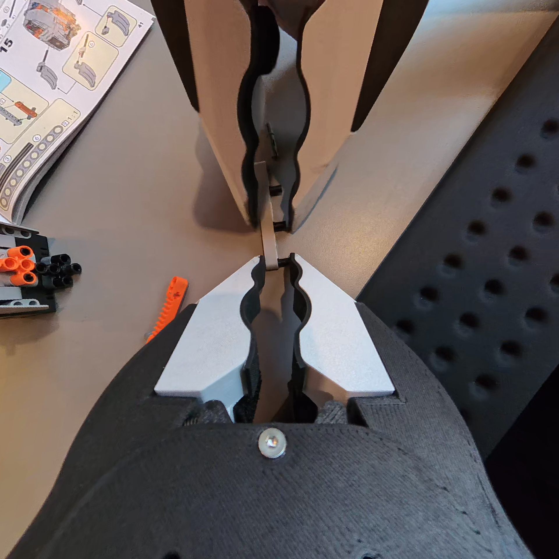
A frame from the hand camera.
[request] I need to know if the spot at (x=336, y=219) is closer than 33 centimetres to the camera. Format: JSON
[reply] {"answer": true}
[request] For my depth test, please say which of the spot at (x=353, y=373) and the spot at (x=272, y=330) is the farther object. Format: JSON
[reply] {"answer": "spot at (x=272, y=330)"}
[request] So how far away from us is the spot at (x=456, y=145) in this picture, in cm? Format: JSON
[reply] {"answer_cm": 14.8}
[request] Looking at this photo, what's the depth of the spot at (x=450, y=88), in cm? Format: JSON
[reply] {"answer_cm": 14.9}
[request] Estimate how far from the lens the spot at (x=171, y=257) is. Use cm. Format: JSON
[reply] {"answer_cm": 16.4}
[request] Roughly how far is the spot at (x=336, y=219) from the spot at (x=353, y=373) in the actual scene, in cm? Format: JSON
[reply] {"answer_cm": 11.0}
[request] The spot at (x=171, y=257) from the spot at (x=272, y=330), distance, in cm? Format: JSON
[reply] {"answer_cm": 8.7}
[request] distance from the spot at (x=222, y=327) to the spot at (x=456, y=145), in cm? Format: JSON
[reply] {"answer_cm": 17.8}
